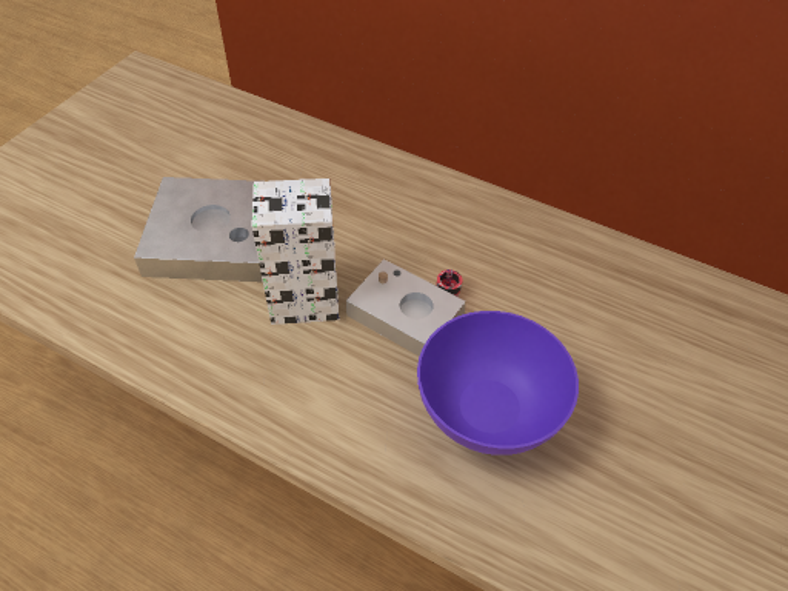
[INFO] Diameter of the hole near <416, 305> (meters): 0.04
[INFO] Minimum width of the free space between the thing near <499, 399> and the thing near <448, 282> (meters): 0.08
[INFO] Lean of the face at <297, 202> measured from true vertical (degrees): 90
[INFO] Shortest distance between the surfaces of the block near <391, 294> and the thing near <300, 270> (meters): 0.01
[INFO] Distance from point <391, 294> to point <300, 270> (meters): 0.13
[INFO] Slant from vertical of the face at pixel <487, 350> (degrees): 40
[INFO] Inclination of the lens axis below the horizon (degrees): 52
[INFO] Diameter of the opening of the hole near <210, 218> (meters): 0.05
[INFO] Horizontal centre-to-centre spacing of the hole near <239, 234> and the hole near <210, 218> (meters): 0.05
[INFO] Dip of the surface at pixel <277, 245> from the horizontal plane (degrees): 90
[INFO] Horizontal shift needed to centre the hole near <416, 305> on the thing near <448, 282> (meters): 0.06
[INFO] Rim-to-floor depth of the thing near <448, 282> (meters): 0.02
